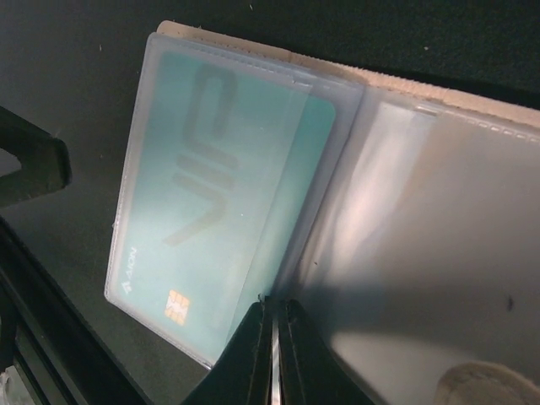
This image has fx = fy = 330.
**Please tell me the depth of the teal credit card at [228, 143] as seen from the camera. (in millimeters) Reply in plain English.**
It's about 96 mm away.

**how to center the jaws on the teal credit card? left or right, up or down, how much
(in millimeters) Reply in plain English.**
14 mm left and 45 mm up should do it.

**how far sideways is the tan leather at [471, 383] from the tool tip
(in millimeters) Reply in plain English.**
Probably 41 mm right.

